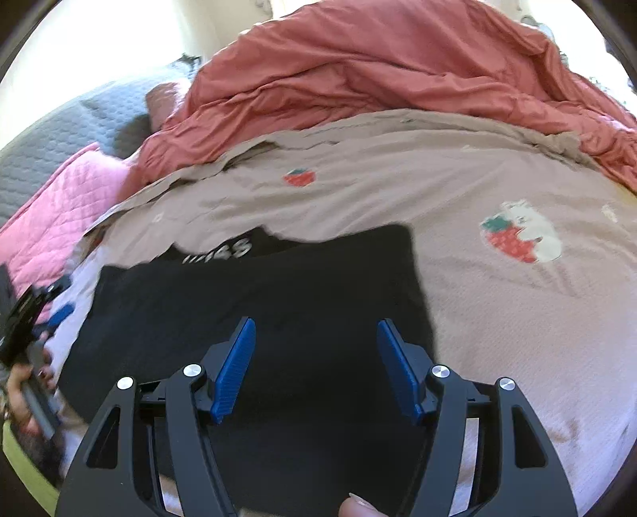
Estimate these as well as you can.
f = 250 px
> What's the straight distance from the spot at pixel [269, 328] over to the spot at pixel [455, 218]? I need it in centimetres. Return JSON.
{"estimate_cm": 20.8}
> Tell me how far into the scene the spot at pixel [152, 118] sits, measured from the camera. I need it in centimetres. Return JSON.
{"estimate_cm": 82.8}
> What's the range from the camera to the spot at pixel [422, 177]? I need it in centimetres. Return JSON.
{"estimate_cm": 27.9}
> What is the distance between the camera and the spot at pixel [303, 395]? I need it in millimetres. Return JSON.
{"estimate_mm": 134}
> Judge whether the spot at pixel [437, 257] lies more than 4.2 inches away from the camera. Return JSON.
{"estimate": true}
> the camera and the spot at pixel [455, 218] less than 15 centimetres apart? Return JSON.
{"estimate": false}
